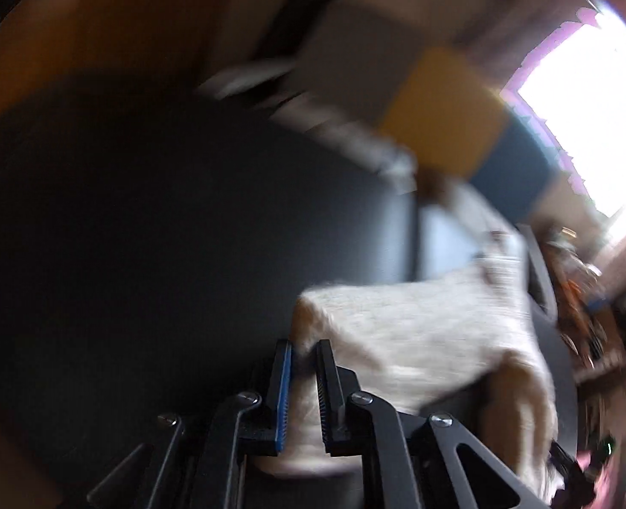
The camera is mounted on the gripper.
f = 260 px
Along the camera's viewing axis, the spot at (373, 231) is 352 mm out.
Relative to the camera, the spot at (205, 352) sits at a depth of 178 mm.
The Euclidean distance from the spot at (373, 231) to the spot at (256, 495) measures 328 mm.
Out of the spot at (512, 155) and the spot at (436, 271), closest to the camera is the spot at (436, 271).
The distance from the camera to the spot at (128, 211) comes out to 214 mm.
